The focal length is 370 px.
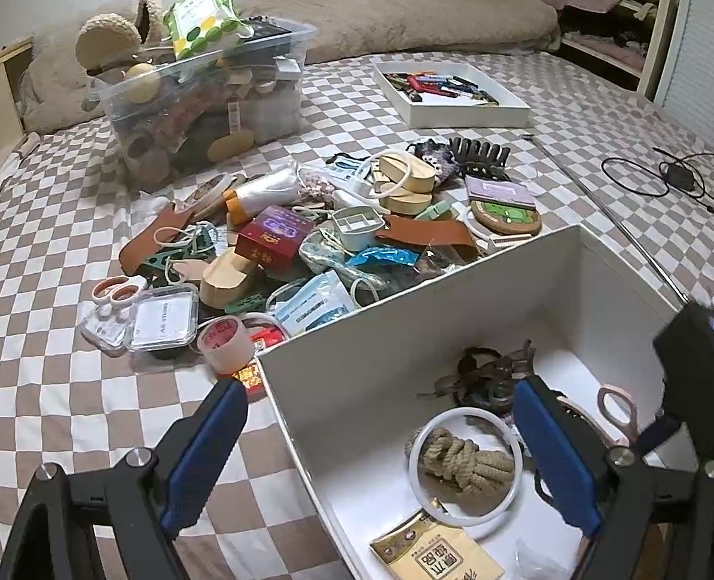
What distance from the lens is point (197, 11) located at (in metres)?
0.388

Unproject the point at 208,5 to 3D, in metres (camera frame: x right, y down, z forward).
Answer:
(-0.224, -0.409, 0.383)

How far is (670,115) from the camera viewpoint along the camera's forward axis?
821mm

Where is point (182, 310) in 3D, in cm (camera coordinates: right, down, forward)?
(-16.5, 1.9, 31.9)

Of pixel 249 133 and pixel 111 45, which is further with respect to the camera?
pixel 249 133

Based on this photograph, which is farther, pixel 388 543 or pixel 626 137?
pixel 626 137

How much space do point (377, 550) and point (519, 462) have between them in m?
0.117

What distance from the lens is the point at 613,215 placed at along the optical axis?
447mm

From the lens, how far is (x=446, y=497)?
0.227 m

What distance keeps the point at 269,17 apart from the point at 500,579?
0.868 metres

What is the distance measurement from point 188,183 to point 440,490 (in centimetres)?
54.1

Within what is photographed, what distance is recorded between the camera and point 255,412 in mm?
275

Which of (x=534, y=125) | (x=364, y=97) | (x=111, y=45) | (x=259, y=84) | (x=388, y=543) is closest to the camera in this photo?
(x=388, y=543)

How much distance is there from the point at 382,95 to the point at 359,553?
0.820m

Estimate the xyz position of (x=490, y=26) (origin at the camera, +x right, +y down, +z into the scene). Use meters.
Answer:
(0.453, -0.920, 0.977)

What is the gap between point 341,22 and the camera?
883 mm

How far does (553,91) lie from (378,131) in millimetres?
644

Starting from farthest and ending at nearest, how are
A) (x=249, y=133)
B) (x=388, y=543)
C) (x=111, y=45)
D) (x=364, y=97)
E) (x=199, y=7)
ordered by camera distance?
(x=364, y=97) > (x=249, y=133) > (x=199, y=7) > (x=111, y=45) > (x=388, y=543)

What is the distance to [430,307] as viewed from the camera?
0.756ft

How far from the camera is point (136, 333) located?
29.9 centimetres

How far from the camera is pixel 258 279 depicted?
0.361 metres

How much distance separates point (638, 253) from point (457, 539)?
43.6 cm

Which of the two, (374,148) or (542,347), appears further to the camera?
(374,148)
